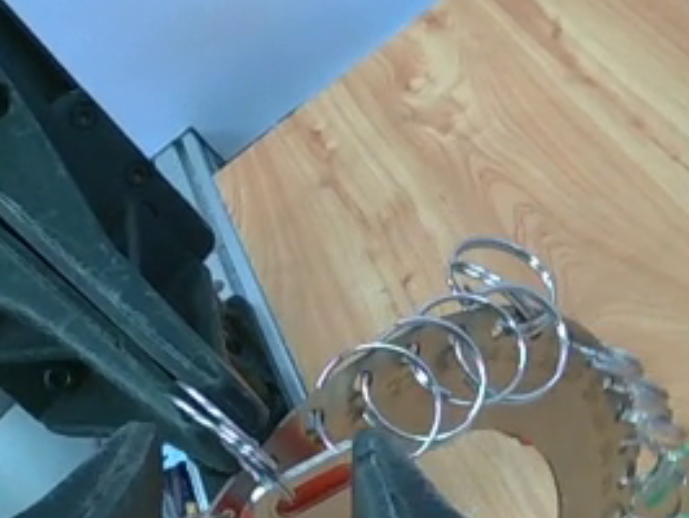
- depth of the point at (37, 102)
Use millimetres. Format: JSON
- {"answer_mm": 215}
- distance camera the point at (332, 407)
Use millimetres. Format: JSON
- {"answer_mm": 170}
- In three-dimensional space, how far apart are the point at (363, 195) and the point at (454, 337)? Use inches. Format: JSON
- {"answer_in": 20}
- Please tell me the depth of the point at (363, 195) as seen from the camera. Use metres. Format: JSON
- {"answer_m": 0.69}
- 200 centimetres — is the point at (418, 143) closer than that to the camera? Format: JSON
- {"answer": true}
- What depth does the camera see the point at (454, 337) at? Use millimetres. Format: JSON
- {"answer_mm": 177}
